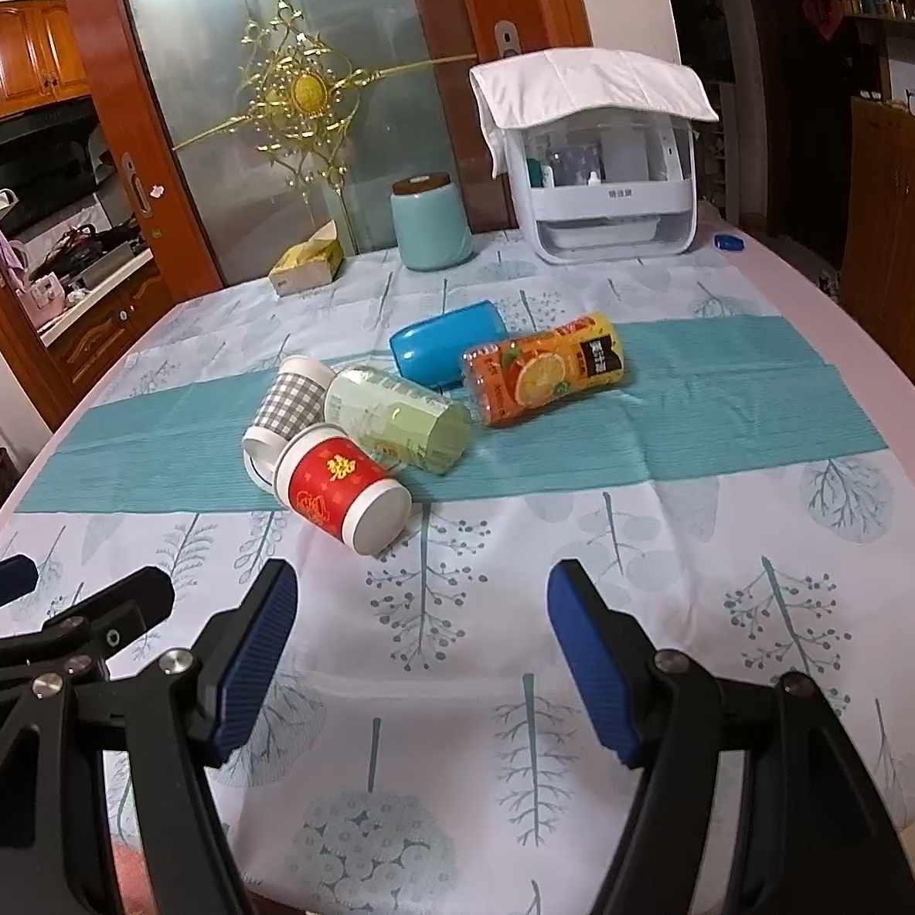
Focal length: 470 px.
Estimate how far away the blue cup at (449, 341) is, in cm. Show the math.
Real size ≈ 6.4 cm
Edge pixels: (440, 314), (462, 380)
Size in the image = √((462 − 440)² + (380 − 314)²) = 70 px
Distance = focal length × real size ÷ size in the image = 470 × 6.4 ÷ 70 = 43.0 cm
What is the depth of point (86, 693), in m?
0.067
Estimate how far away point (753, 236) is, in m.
2.272
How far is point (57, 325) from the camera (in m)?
1.203
